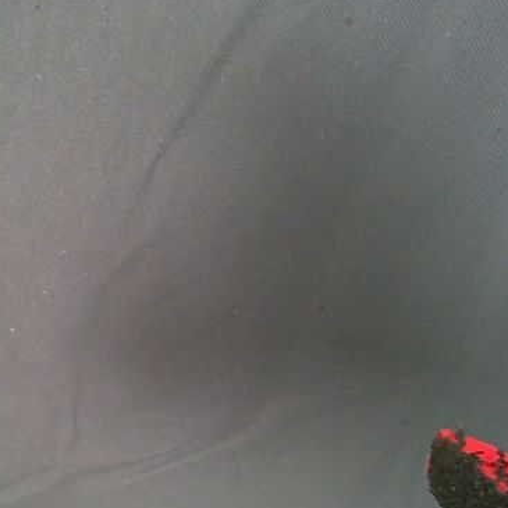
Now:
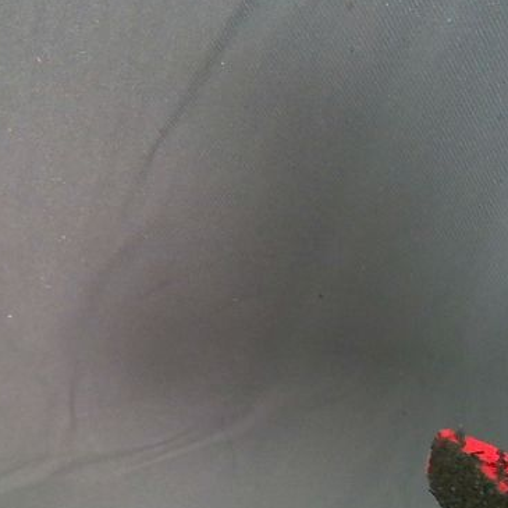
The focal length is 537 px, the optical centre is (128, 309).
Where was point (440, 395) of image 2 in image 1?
[442, 405]
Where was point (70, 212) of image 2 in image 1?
[71, 226]
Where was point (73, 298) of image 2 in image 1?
[75, 311]
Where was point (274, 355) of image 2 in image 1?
[276, 366]
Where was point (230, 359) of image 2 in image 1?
[232, 370]
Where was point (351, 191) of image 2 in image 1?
[351, 204]
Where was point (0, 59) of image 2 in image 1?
[1, 76]
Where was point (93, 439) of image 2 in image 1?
[97, 450]
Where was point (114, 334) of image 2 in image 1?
[116, 347]
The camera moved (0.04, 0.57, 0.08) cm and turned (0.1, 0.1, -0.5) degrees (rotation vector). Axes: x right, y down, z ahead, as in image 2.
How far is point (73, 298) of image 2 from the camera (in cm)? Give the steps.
Match in image 1: (75, 311)
Lens distortion: small
Without the rotation = (75, 311) rotated by (-0.1, -0.1, 0.5) degrees = (74, 311)
Parallax in y = 311 - 298 = 13 px
Pixels from centre = 311 - 309 = 2 px
Depth = (focal length × move down - pixels from centre × move ahead) / parallax = (537 × 0.57 - 2 × 0.08) / 13 = (306.09 - 0.16) / 13 = 305.93 / 13 = 23.5 cm
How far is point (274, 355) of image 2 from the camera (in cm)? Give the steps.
Match in image 1: (276, 366)
Lens distortion: small
Without the rotation = (276, 366) rotated by (-0.1, -0.1, 0.5) degrees = (275, 368)
Parallax in y = 368 - 355 = 13 px
Pixels from centre = 368 - 309 = 59 px
Depth = (focal length × move down - pixels from centre × move ahead) / parallax = (537 × 0.57 - 59 × 0.08) / 13 = (306.09 - 4.72) / 13 = 301.37 / 13 = 23.2 cm
